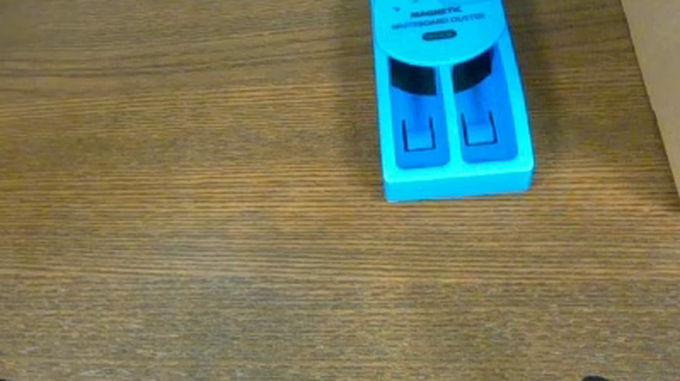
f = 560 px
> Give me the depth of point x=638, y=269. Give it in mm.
From the viewpoint of this photo, point x=638, y=269 is 189 mm away.
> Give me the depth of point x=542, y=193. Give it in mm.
From the viewpoint of this photo, point x=542, y=193 is 208 mm away.
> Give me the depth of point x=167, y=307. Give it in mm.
From the viewpoint of this photo, point x=167, y=307 is 206 mm away.
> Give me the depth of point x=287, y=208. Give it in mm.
From the viewpoint of this photo, point x=287, y=208 is 221 mm away.
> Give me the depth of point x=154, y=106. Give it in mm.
From the viewpoint of this photo, point x=154, y=106 is 259 mm away.
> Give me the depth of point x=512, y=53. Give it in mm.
From the viewpoint of this photo, point x=512, y=53 is 215 mm away.
